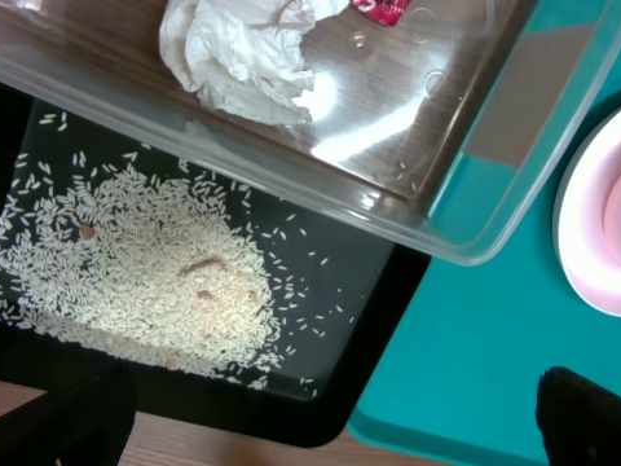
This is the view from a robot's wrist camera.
Which of point <252, 175> and point <71, 267> is at the greater distance from the camera?
=> Point <71, 267>.
I'm wondering how far point <252, 175> is from the plate at <597, 246>.
=> Around 11.2 inches.
From where this photo was taken, how far away is the plate at <597, 246>?
=> Around 12.4 inches.
Tell which is farther away: point <245, 220> or point <413, 401>.
=> Point <413, 401>.
Judging from the image, how far is point <413, 401> from point <245, 220>?
=> Around 8.4 inches.
Hey, which is nearer the camera, point <111, 67> or point <613, 31>?
=> Point <613, 31>.
What distance separates point <613, 31> from point <111, 67>?
=> Around 10.5 inches.
Tell me how far it is between point <322, 269> and point <71, 267>.
=> Around 6.6 inches.
